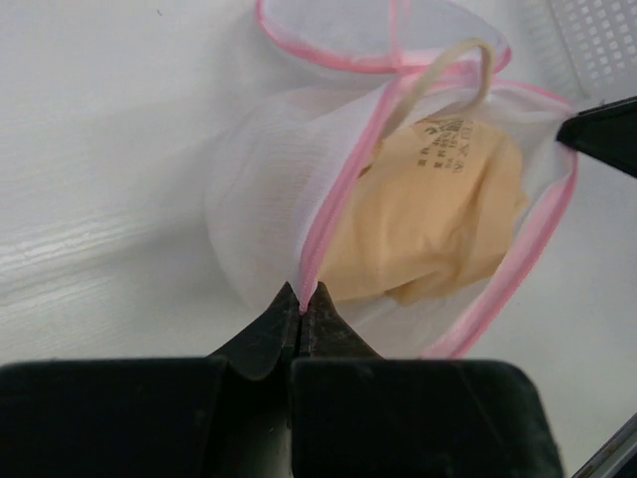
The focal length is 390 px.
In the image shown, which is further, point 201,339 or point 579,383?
point 579,383

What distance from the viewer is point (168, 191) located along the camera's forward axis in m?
0.236

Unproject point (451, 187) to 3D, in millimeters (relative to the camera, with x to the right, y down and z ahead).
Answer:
(62, -27, 185)

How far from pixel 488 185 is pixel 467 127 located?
0.030m

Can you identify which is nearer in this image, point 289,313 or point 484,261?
point 289,313

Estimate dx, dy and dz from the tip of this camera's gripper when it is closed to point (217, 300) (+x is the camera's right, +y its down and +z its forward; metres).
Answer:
(-0.060, 0.019, 0.097)

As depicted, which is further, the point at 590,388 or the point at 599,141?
the point at 590,388

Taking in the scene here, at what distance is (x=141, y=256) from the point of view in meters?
0.228

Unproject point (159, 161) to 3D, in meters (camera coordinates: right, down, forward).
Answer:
(-0.098, -0.050, 0.234)

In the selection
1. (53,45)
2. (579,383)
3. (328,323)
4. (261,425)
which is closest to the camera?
(261,425)

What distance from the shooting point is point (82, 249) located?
215 millimetres

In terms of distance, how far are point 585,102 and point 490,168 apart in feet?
1.099

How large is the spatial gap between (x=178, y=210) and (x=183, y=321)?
68mm

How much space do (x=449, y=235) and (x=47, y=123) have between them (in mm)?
221

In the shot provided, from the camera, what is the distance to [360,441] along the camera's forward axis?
0.097 ft

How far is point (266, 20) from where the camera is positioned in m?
0.265

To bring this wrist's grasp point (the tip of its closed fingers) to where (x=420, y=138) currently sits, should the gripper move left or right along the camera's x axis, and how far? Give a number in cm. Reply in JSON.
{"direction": "right", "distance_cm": 5.2}

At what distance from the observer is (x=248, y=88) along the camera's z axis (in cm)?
25.9

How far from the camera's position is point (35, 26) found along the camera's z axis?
0.685ft

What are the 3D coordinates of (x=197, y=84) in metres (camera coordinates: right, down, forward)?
(-0.078, -0.102, 0.245)

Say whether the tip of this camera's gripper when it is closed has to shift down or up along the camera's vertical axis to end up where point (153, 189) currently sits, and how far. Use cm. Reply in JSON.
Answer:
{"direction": "up", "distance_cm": 4.9}

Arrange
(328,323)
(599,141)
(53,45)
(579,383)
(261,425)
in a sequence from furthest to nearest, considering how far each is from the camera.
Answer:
1. (579,383)
2. (53,45)
3. (599,141)
4. (328,323)
5. (261,425)

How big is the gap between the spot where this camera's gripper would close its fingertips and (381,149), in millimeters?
75

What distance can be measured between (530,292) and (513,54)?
0.231m

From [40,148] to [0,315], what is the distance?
3.53 inches

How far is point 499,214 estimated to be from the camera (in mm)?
190

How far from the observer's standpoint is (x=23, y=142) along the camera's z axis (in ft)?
0.672
